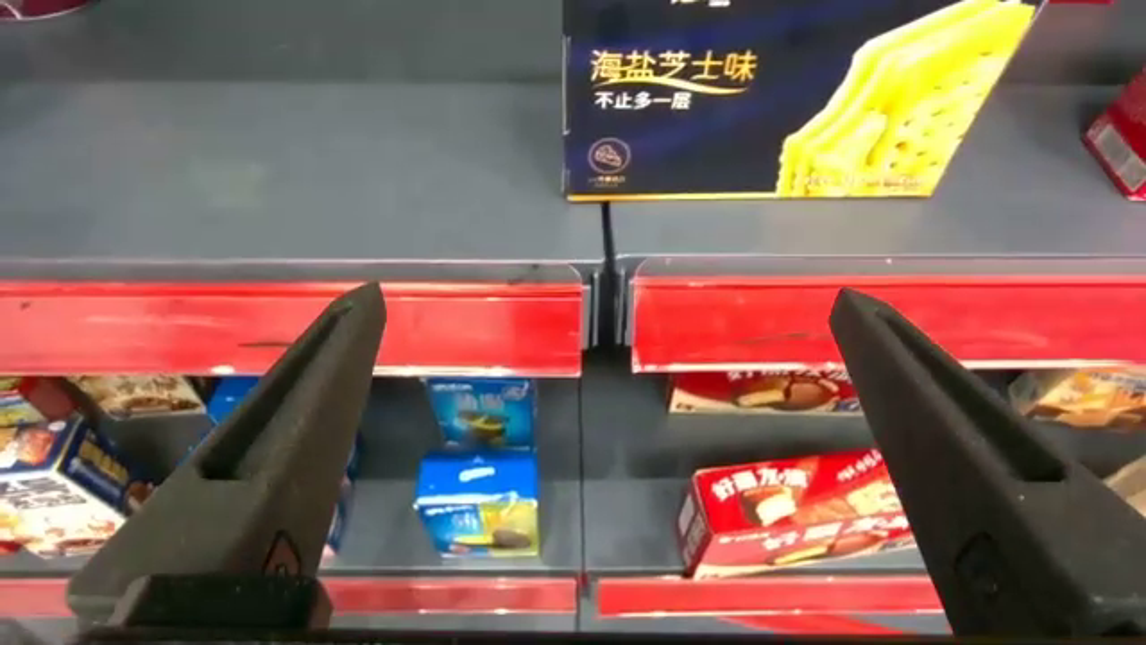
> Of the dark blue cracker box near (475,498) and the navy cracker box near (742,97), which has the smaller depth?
The navy cracker box.
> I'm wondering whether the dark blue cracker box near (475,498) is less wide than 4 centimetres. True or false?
False.
